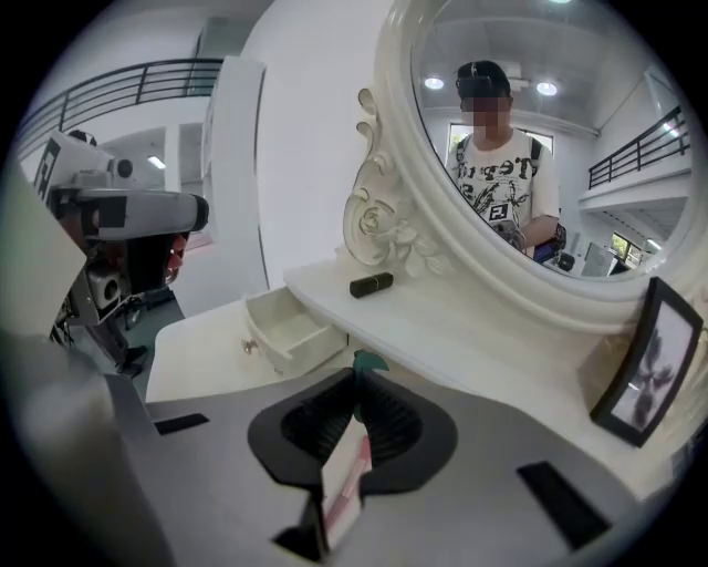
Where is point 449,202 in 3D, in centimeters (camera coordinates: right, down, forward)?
(11.1, -9.9, 17.1)

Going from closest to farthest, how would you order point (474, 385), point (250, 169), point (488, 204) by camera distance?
point (474, 385) → point (488, 204) → point (250, 169)

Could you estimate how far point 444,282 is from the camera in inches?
8.71

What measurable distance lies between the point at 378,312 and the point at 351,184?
0.992ft

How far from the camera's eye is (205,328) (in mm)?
269

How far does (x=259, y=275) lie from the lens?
106.1cm

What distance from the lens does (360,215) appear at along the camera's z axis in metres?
0.285

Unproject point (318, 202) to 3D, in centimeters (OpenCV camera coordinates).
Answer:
(-11.2, -24.6, 45.7)

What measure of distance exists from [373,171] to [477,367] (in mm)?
298

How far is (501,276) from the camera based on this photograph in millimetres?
152

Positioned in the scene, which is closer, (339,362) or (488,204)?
(488,204)

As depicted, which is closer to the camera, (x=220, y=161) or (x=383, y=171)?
(x=383, y=171)

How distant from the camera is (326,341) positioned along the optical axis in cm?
21.5

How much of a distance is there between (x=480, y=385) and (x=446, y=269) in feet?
0.489

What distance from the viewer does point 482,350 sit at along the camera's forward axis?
6.02 inches

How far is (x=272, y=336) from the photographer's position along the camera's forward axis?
26.8 centimetres

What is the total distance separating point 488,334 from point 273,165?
0.931 m
